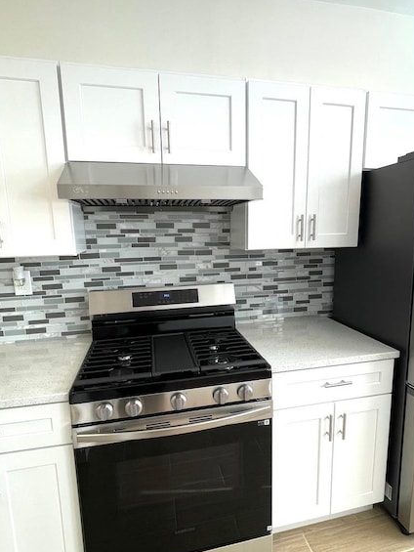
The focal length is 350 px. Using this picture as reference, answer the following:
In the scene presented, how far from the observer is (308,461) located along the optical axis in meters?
1.64

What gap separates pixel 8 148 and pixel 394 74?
2.21m

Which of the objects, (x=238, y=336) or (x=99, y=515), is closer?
(x=99, y=515)

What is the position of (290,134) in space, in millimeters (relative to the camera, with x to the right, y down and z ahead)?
(432, -717, 1777)

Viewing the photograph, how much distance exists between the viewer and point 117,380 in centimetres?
138

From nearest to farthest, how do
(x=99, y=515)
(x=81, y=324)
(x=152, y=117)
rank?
(x=99, y=515)
(x=152, y=117)
(x=81, y=324)

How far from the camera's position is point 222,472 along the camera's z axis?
4.85 ft

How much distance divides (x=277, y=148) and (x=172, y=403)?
4.32 feet

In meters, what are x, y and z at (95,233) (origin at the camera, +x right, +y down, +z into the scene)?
(-0.60, -0.23, 1.95)

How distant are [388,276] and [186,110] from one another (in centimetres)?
129

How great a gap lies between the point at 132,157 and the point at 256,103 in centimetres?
66

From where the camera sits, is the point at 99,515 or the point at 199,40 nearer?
the point at 99,515

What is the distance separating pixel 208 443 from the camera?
1.45 metres

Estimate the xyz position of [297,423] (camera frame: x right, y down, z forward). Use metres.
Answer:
(0.43, 0.70, 1.60)

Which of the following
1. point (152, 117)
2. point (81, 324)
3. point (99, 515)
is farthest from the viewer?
point (81, 324)

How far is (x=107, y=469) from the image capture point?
1.38m

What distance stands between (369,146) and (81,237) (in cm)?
162

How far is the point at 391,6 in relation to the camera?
2.01 metres

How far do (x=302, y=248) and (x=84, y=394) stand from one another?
4.40 feet

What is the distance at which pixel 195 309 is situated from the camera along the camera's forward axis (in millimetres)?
2000

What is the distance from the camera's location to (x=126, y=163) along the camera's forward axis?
166cm

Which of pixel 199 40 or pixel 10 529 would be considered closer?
pixel 10 529

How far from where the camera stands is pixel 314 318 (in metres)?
2.27
